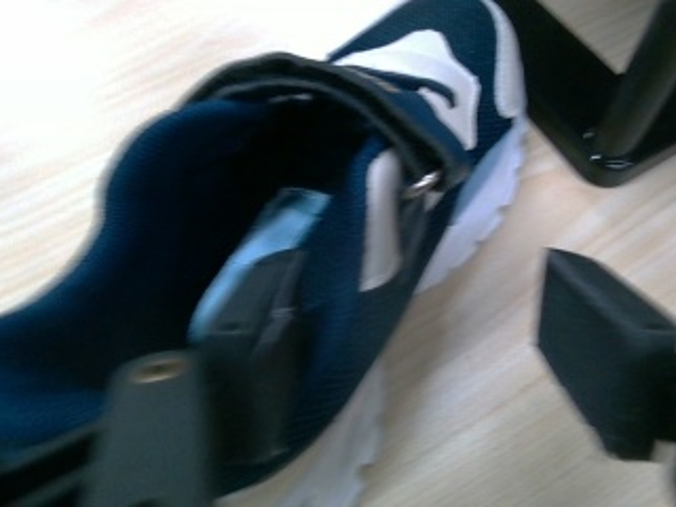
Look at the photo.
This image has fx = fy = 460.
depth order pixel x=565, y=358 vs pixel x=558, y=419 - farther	pixel x=558, y=419
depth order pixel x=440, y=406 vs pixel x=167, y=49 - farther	pixel x=167, y=49
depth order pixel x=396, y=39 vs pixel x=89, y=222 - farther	pixel x=89, y=222
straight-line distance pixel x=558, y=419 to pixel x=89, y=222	20.8 centimeters
